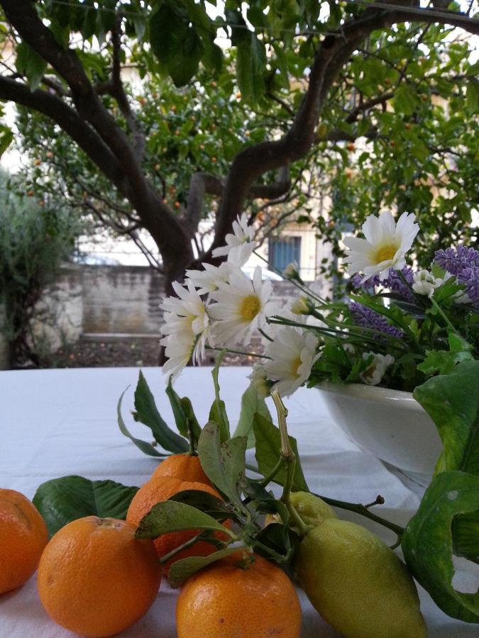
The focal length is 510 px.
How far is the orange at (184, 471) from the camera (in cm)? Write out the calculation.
Edge pixels: (151, 476), (210, 483)
Real span ≈ 4.3 cm
Span in the image = √((210 - 151)² + (483 - 476)²) = 59 px
Depth = focal length × real span / span in the image = 510 × 4.3 / 59 = 37.2 cm
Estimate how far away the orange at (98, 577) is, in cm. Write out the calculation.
Edge pixels: (36, 577), (160, 577)
Real span ≈ 6.0 cm
Span in the image = 160 - 36 = 124 px
Depth = focal length × real span / span in the image = 510 × 6.0 / 124 = 24.7 cm
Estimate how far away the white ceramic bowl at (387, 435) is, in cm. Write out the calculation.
Edge pixels: (318, 386), (439, 456)
Real span ≈ 10.3 cm
Span in the image = √((439 - 318)² + (456 - 386)²) = 140 px
Depth = focal length × real span / span in the image = 510 × 10.3 / 140 = 37.5 cm
